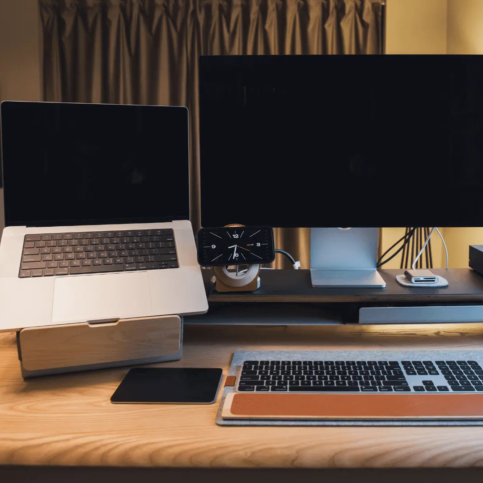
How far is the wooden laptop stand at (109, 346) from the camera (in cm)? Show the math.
Opposite edges: (18, 354), (182, 334)
Actual size: about 28.2 cm
Size in the image = sqrt((182 - 18)^2 + (354 - 334)^2) = 165 px
Focal length: about 520 px
Distance from the camera = focal length * actual size / size in the image = 520 * 28.2 / 165 = 88.9 cm
